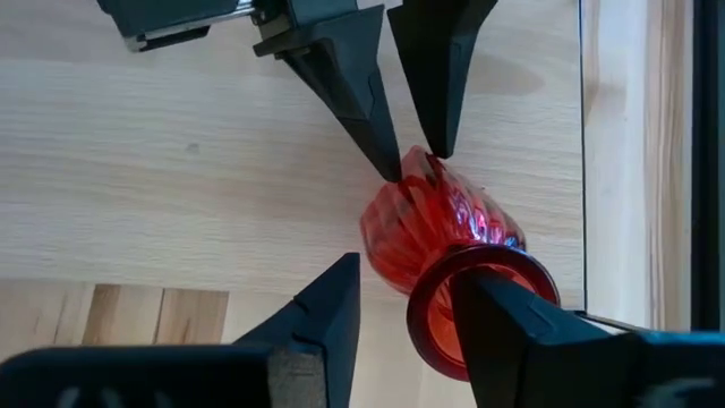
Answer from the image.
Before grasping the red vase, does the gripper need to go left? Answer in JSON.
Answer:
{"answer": false}
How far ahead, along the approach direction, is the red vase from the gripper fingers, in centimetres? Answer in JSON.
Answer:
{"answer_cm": 2.1}
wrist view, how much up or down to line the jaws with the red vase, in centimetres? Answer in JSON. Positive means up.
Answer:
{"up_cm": 0.2}
